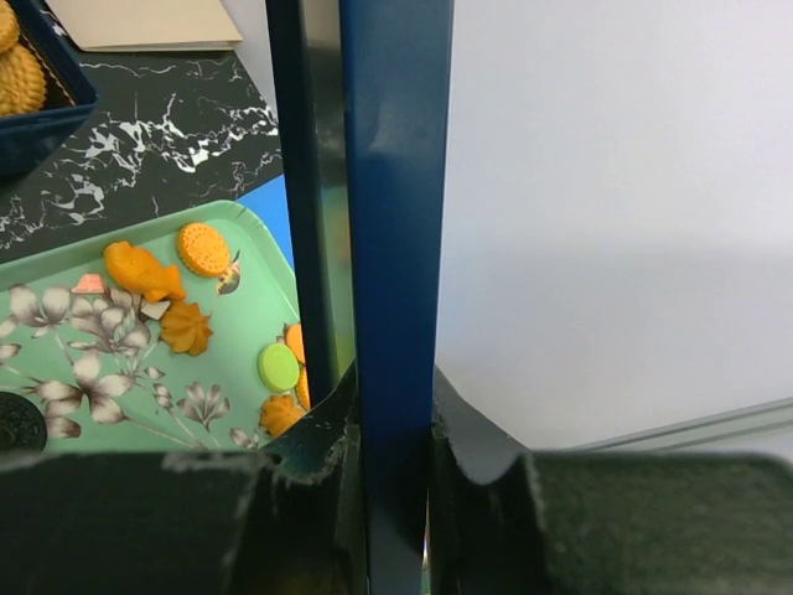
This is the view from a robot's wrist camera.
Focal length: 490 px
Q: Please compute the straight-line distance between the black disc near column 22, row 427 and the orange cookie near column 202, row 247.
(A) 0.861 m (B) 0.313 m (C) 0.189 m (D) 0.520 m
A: C
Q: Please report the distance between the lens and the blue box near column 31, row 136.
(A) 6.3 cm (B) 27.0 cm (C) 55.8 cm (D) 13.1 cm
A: B
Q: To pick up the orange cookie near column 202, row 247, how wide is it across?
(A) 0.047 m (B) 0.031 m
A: A
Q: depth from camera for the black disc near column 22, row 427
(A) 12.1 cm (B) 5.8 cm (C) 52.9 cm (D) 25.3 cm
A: D
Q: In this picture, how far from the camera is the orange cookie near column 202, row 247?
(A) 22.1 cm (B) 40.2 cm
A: B
